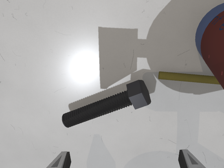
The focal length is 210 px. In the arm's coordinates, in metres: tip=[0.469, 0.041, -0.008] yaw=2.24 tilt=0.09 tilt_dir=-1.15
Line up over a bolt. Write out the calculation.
Bolt: pixel (110, 104)
Spot straight below the gripper: (129, 108)
Offset right in the image ≈ -0.013 m
Offset up in the image ≈ 0.013 m
Image right, in the arm's axes = (cos(yaw), sin(yaw)) = (cos(2.24), sin(2.24)) = (-0.620, 0.784)
Image up, in the arm's axes = (-sin(yaw), cos(yaw)) = (-0.784, -0.620)
Move = offset right × image right + offset up × image up = -0.013 × (-0.620, 0.784) + 0.013 × (-0.784, -0.620) = (-0.002, -0.018) m
New position = tip + move = (0.469, 0.041) + (-0.002, -0.018) = (0.467, 0.023) m
Length of the move = √((-0.002)² + (-0.018)²) = 0.018 m
Lined up to begin with (within 0.02 m)? 0.018 < 0.02, so yes
